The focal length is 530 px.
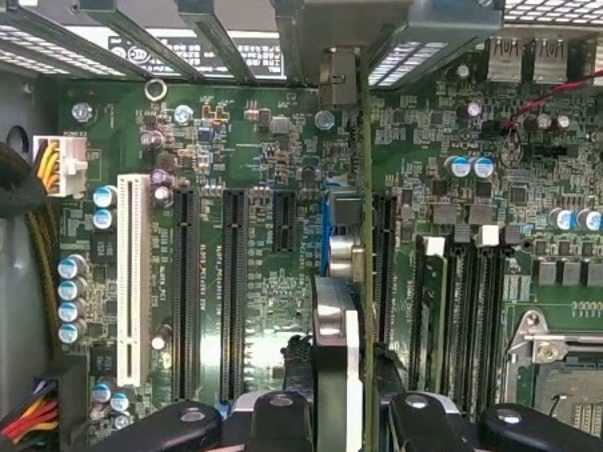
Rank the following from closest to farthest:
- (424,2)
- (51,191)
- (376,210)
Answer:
1. (424,2)
2. (51,191)
3. (376,210)

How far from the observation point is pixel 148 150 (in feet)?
0.711

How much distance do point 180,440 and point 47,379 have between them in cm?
13.9

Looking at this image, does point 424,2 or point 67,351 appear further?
point 67,351

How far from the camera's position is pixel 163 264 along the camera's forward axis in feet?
0.732

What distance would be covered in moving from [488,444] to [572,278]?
145mm

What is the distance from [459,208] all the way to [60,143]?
0.160 m

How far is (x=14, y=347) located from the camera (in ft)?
0.672

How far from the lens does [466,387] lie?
22.9 cm

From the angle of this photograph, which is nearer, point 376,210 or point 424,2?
point 424,2

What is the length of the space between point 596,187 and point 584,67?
0.178 ft

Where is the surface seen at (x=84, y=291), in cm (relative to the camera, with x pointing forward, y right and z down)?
(22.3, -9.1, 2.7)

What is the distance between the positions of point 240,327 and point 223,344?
0.42 inches

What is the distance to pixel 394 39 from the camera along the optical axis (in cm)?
11.9

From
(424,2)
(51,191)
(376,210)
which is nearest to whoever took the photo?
(424,2)

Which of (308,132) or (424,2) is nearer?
(424,2)

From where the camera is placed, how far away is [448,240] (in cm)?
20.8

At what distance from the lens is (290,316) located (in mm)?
226

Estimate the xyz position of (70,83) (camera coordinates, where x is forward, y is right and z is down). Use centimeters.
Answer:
(21.3, -9.5, -5.9)

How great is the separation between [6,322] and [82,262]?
0.036 m

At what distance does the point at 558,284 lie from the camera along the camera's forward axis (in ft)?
0.734

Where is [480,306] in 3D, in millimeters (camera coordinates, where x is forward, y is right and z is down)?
(224, 77, 34)

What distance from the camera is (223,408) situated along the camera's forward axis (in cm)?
22.5
